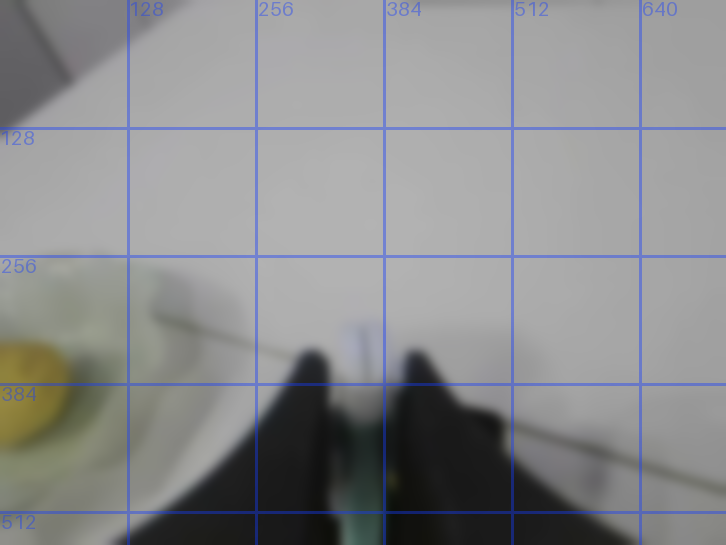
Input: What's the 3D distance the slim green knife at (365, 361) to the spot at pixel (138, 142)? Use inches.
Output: 26.3 inches
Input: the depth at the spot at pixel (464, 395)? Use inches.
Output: 14.0 inches
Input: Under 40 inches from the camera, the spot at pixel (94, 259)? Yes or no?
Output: yes
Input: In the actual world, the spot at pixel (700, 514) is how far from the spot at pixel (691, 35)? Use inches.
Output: 20.4 inches
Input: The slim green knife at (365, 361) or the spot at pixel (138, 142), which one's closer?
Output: the slim green knife at (365, 361)
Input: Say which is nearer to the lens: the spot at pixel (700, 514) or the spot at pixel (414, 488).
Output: the spot at pixel (414, 488)
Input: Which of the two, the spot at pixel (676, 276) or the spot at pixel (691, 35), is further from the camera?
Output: the spot at pixel (691, 35)
